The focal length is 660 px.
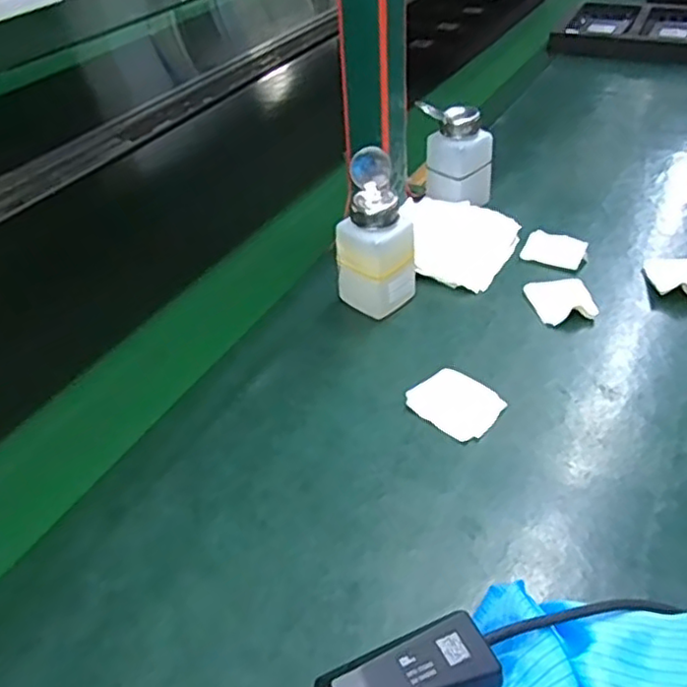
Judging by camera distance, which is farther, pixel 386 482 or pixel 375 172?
pixel 375 172

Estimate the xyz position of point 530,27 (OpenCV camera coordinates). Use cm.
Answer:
(39.5, -67.0, 139.9)

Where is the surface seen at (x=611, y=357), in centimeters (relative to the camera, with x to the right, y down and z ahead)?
(21.0, 1.1, 51.8)

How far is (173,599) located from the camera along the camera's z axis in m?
0.386

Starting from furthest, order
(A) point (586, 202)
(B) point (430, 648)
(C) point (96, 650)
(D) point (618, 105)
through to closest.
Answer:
(D) point (618, 105), (A) point (586, 202), (C) point (96, 650), (B) point (430, 648)

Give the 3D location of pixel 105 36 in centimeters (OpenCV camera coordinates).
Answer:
(-73.5, -94.9, 204.6)

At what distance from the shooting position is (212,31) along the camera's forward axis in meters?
2.369

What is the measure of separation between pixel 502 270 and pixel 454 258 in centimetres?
4.6

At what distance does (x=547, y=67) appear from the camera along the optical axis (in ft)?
3.219

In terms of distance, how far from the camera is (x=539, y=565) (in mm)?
391

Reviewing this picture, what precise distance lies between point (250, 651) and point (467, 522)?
0.149 meters

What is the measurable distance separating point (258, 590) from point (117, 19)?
2114 mm

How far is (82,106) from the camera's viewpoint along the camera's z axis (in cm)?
216.1

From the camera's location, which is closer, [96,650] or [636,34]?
[96,650]

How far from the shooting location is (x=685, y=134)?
2.635 feet

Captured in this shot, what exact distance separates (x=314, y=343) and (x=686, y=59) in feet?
2.631

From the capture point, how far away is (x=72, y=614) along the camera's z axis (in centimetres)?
38.1

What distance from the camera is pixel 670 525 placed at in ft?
1.319

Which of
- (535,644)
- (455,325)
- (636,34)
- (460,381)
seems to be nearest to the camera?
(535,644)

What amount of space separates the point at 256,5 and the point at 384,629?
2418mm

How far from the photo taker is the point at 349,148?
61.5 centimetres

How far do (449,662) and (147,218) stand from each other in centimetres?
79.2
